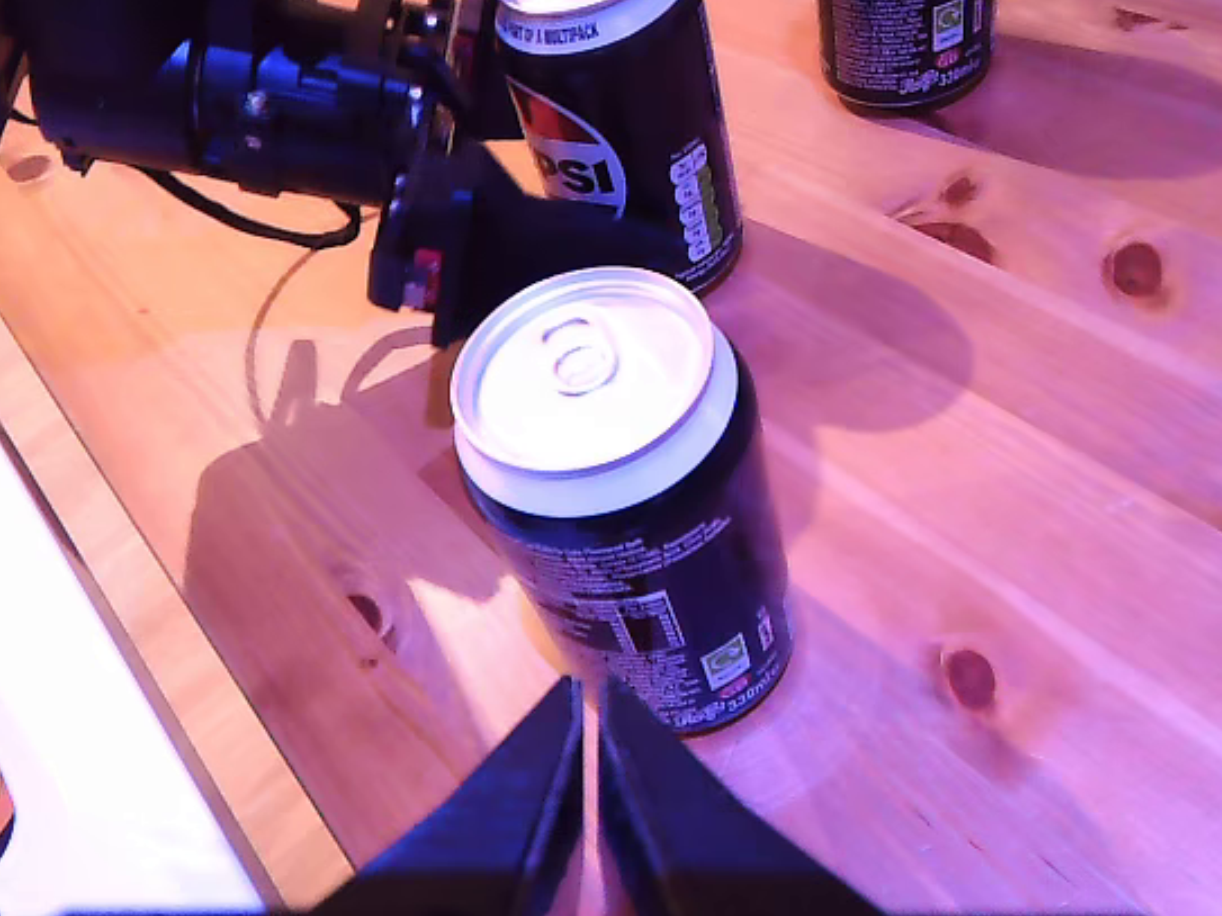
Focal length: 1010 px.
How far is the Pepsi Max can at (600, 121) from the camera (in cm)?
31.4
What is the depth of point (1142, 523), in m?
0.274
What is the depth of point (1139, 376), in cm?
30.1
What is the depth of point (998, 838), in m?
0.238
